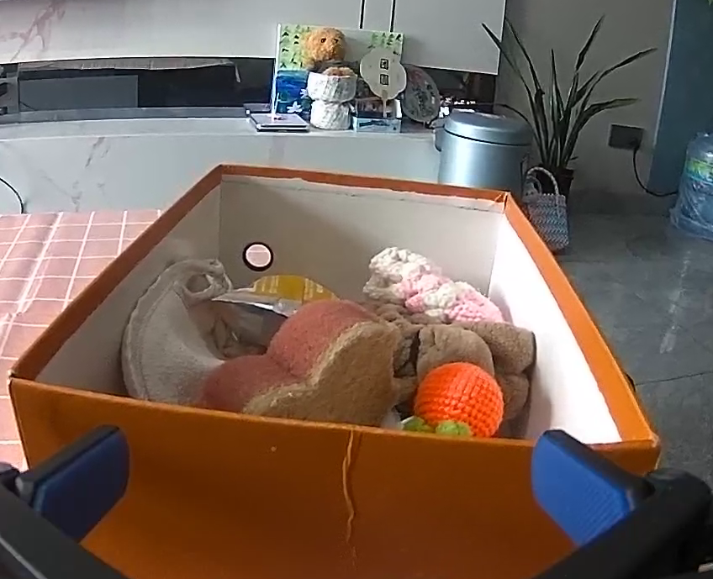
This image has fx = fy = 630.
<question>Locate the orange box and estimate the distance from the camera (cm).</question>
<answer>(309, 500), 18.7 cm</answer>
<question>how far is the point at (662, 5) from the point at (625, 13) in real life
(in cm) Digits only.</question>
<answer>19.5</answer>
